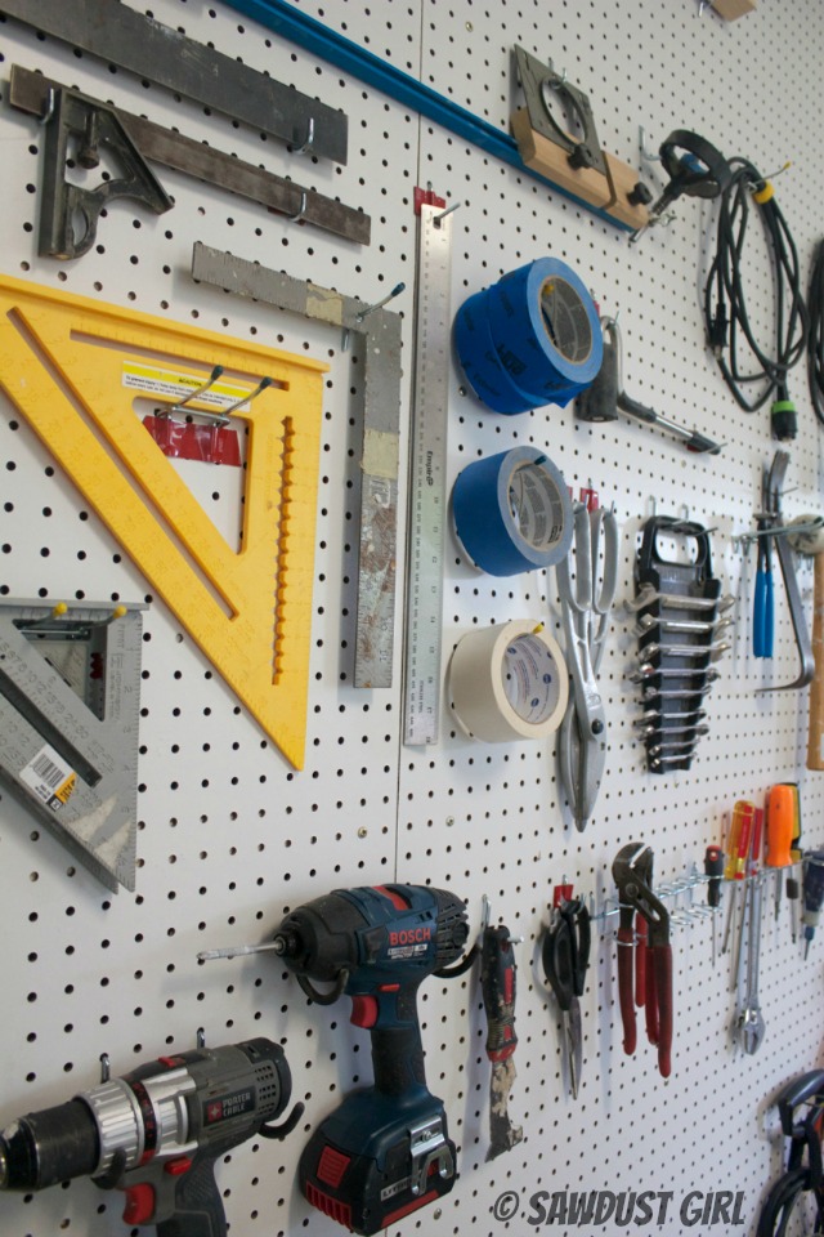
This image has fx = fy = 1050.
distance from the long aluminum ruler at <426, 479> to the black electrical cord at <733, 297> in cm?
58.7 cm
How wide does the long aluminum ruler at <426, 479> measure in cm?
2.9 cm
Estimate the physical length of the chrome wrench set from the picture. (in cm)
27.0 cm
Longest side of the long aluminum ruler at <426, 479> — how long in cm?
44.7 cm
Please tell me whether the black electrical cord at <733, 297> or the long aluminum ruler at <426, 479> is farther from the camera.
the black electrical cord
